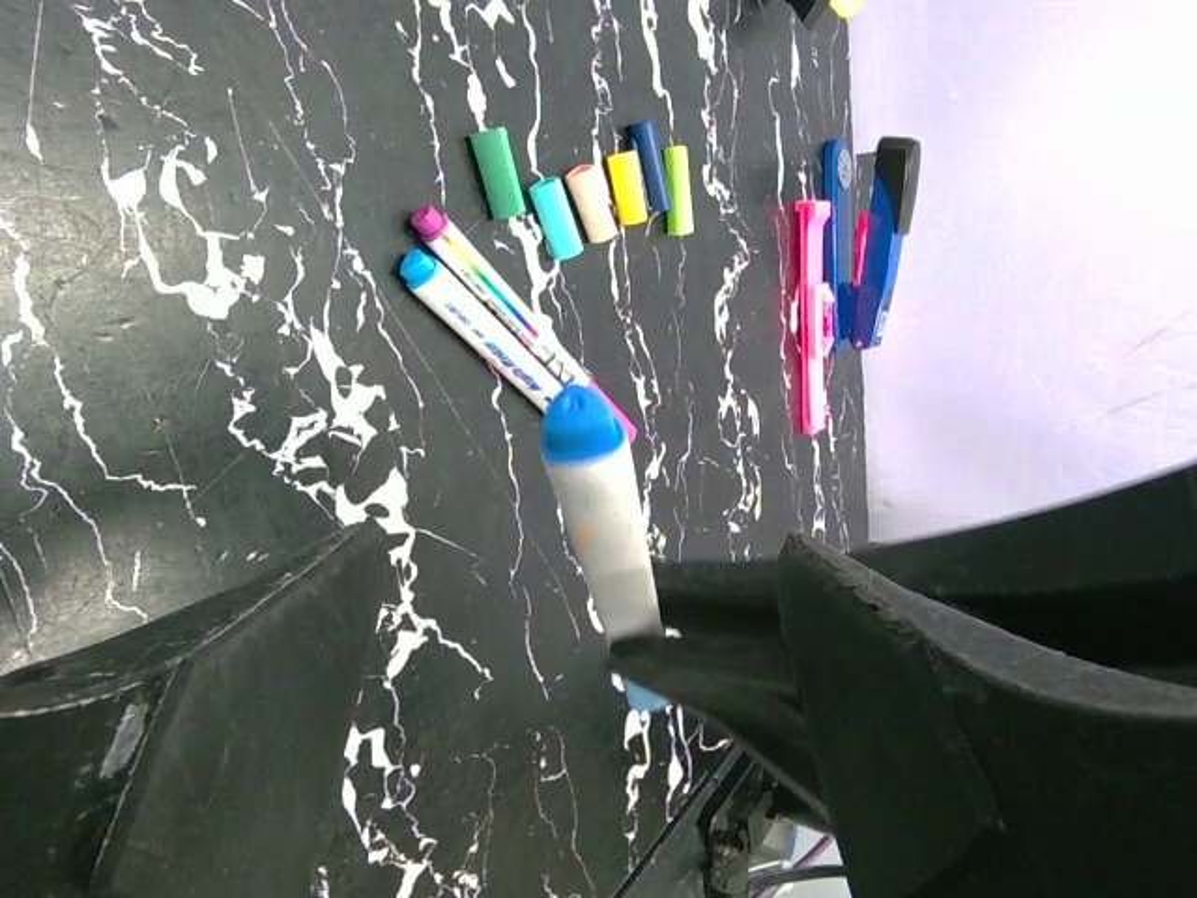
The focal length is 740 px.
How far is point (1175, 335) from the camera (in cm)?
51.9
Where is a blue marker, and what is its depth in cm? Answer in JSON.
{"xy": [608, 534], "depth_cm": 12.5}
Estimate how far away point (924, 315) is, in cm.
60.7
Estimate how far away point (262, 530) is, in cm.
20.5
